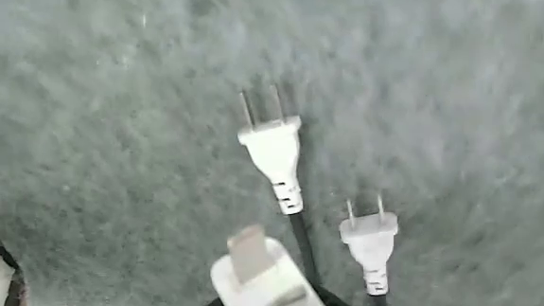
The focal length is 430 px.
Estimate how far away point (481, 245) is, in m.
0.206
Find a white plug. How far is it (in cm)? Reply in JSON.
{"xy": [272, 142], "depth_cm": 17.2}
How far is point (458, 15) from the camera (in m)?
0.158
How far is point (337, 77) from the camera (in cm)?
17.3
